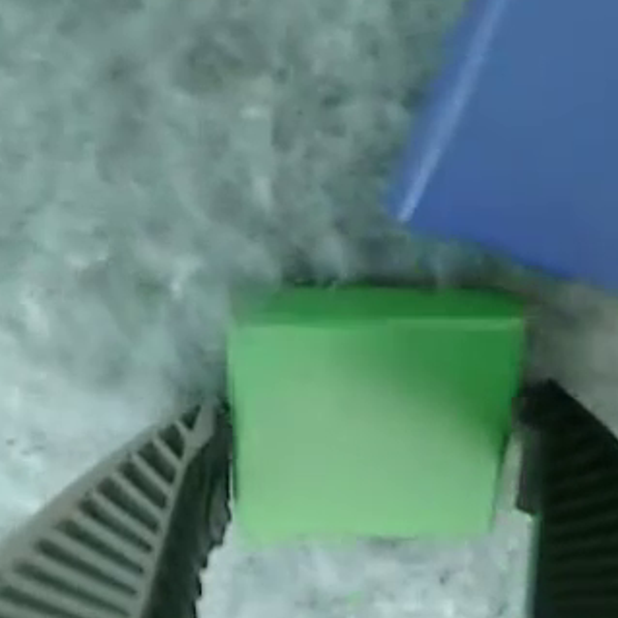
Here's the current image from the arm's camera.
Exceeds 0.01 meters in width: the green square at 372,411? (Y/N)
Y

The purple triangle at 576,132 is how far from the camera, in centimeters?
Roughly 9.5 centimeters from the viewpoint.

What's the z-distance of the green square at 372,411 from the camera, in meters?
I'd say 0.110 meters.

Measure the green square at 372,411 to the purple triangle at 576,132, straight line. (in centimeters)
About 4.1 centimeters, straight-line.

